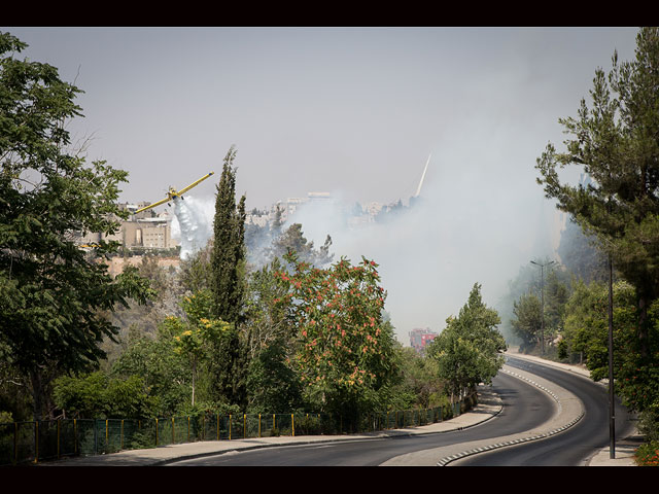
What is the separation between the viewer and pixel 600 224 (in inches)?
1347

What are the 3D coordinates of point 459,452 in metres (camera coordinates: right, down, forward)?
(6.35, 10.02, 35.69)

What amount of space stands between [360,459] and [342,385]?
13.2m

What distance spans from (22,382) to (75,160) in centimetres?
1694

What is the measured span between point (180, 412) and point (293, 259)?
47.0 feet

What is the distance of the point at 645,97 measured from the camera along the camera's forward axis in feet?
116

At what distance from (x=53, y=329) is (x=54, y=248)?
8.87 ft

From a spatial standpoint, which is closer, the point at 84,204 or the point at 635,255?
the point at 84,204

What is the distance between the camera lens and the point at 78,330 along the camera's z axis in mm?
23062

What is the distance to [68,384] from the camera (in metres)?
31.7

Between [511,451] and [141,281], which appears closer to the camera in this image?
[141,281]

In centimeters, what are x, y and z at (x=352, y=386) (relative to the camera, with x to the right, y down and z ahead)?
(141, 848, 4447)

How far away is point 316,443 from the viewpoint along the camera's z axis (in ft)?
133

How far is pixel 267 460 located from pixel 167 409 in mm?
13717

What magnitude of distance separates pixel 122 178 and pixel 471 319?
2100 inches

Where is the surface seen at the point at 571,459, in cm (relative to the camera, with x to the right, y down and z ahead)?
(1199, 1052, 3619)

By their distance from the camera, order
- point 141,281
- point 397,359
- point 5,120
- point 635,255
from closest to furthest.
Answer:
point 5,120 → point 141,281 → point 635,255 → point 397,359

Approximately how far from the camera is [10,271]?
815 inches

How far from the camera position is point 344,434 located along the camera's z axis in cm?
4775

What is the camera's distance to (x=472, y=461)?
107 ft

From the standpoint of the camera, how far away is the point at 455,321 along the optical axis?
73.1m

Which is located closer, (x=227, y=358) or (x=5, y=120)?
(x=5, y=120)

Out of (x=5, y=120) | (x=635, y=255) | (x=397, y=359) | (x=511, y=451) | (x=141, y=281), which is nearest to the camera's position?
(x=5, y=120)
